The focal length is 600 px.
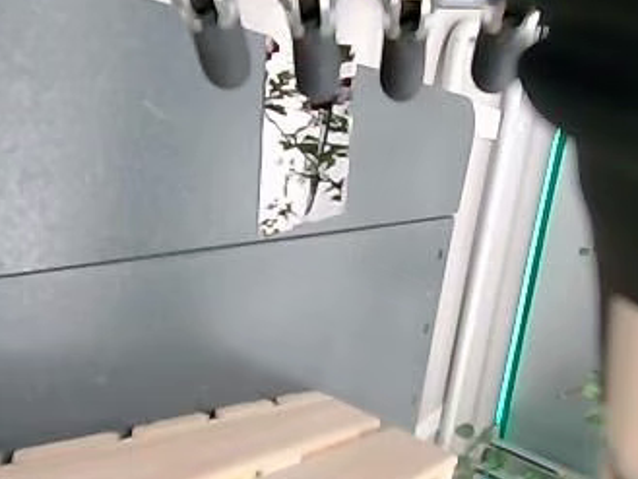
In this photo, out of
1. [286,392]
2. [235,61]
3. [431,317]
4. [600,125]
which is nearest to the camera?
[600,125]

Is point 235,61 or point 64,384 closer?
point 235,61

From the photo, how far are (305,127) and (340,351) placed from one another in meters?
0.212

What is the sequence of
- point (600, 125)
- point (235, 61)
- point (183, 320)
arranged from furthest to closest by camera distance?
point (183, 320)
point (235, 61)
point (600, 125)

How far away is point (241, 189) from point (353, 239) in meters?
0.152

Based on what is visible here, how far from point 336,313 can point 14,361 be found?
282 millimetres

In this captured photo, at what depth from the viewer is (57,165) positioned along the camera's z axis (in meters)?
0.304

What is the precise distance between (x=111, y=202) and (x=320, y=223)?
0.637 ft

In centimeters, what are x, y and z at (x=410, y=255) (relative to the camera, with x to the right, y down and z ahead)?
(9.6, 1.7, 63.4)

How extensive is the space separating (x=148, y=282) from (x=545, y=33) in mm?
325

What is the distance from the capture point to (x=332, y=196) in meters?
0.499

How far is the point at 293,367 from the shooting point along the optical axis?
0.499 metres

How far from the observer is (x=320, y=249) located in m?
0.500

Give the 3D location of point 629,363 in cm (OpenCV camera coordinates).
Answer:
(3.8, 1.5, 7.1)

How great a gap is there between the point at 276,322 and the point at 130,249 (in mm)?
152

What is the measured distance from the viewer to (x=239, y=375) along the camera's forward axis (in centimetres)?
44.5

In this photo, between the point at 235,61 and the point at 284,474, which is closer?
the point at 235,61

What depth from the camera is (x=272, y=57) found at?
0.415m

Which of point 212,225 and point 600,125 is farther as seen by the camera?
point 212,225

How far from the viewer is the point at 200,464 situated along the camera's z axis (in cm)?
33.1

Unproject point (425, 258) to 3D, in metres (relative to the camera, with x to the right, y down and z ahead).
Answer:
(0.119, 0.022, 0.667)

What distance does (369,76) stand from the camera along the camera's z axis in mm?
511

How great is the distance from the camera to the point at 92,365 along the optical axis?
13.44 inches
